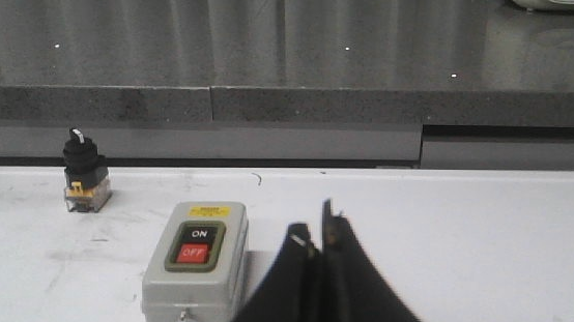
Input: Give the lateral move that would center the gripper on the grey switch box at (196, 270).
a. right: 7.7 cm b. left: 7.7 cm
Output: b.
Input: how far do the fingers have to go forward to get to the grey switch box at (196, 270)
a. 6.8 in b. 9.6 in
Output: a.
